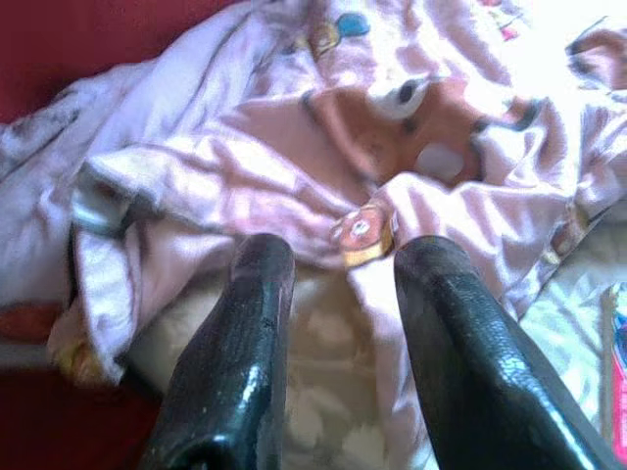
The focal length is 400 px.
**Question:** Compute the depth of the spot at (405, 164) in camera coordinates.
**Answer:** Roughly 37.6cm.

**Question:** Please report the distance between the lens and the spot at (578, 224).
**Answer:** Roughly 35.0cm.

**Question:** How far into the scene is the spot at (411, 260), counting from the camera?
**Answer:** Roughly 9.3cm.

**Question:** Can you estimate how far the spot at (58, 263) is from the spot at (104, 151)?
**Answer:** Roughly 11.0cm.

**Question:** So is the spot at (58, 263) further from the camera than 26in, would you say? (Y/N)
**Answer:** N.

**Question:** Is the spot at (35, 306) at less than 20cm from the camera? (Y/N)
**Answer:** N.

